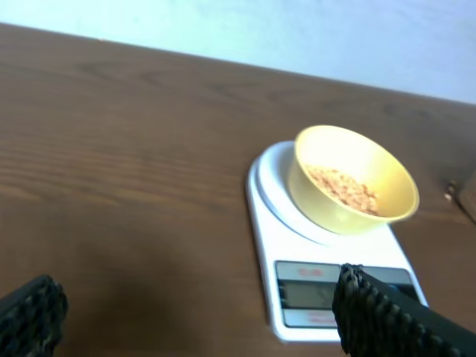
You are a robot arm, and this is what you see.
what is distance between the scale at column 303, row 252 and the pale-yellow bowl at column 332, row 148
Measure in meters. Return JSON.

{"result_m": 0.124}

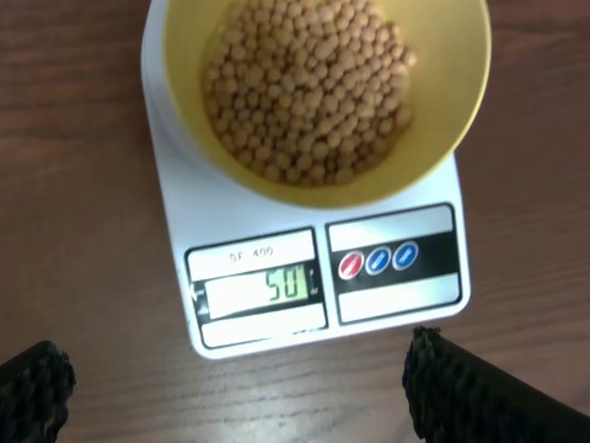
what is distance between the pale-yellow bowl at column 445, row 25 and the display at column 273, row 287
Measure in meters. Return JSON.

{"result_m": 0.139}

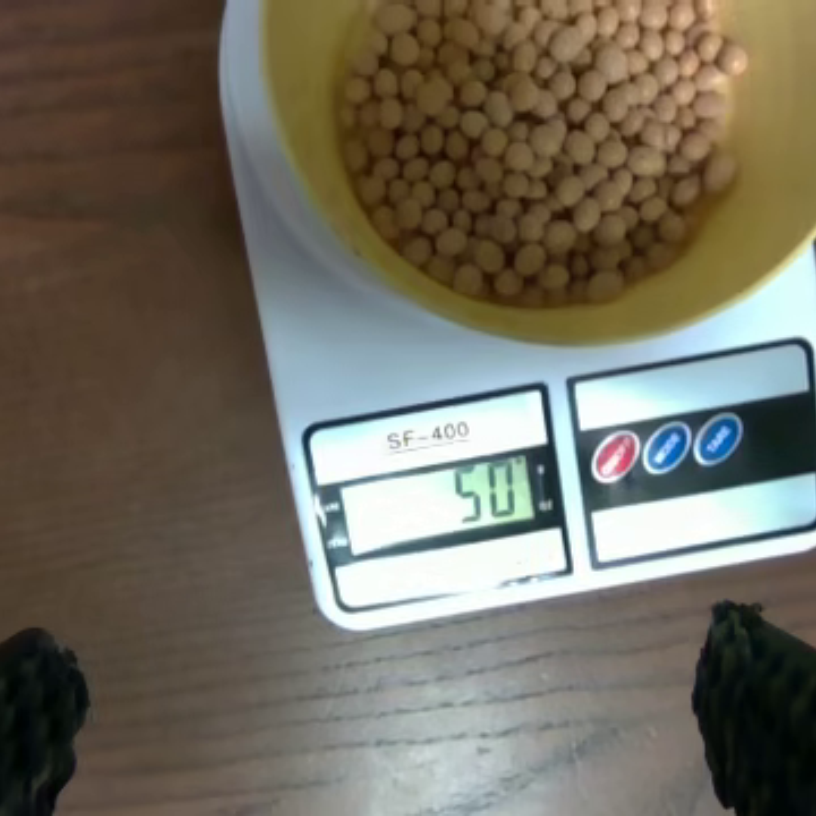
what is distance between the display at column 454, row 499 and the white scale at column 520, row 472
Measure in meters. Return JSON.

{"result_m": 0.020}

